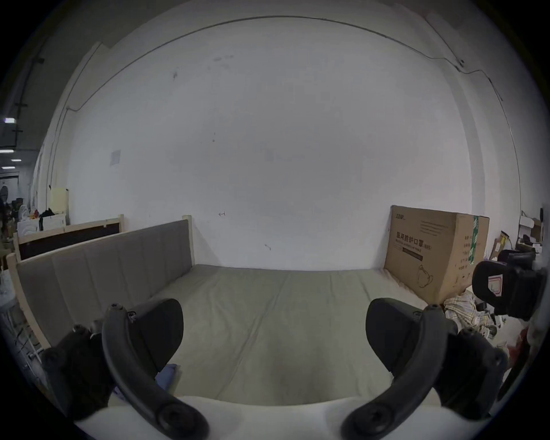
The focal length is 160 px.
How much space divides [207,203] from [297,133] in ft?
2.631

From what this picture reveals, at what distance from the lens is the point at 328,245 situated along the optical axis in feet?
3.563

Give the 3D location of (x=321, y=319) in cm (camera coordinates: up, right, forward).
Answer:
(-41.7, 19.6, 58.6)

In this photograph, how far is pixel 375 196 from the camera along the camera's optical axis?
1.016 metres

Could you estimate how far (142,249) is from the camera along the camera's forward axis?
0.623 metres

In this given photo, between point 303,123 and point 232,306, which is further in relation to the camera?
point 303,123

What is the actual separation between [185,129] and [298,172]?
3.173 ft

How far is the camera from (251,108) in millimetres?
997

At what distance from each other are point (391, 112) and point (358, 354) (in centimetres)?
157.8

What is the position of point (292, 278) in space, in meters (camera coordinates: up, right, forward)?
(-0.365, 0.106, 0.983)

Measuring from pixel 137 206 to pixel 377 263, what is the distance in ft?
7.006

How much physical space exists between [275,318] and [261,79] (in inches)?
61.47

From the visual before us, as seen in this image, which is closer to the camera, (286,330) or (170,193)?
(286,330)

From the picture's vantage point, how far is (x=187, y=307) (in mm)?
617

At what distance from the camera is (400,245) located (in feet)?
2.978

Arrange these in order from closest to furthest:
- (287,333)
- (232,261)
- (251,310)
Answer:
(287,333), (251,310), (232,261)

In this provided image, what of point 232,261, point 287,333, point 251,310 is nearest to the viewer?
point 287,333

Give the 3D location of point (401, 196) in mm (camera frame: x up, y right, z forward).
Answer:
(187, 964, 997)

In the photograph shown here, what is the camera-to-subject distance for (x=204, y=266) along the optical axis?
112.7cm

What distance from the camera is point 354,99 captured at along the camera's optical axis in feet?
3.034

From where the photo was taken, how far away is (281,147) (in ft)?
3.358

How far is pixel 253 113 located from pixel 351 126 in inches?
27.74
